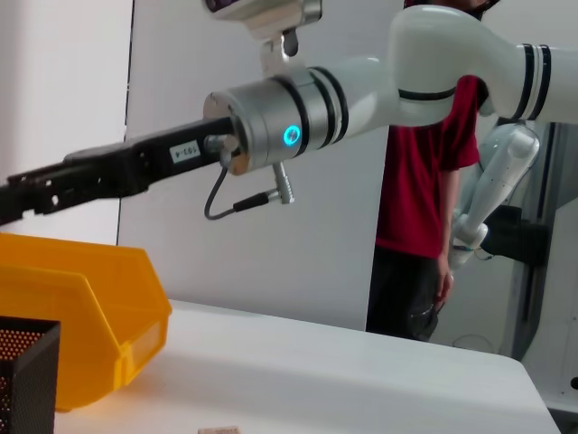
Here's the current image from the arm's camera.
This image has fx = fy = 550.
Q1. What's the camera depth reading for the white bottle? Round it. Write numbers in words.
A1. not in frame

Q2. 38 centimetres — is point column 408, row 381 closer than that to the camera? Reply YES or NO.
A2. NO

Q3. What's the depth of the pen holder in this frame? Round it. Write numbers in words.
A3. thirty centimetres

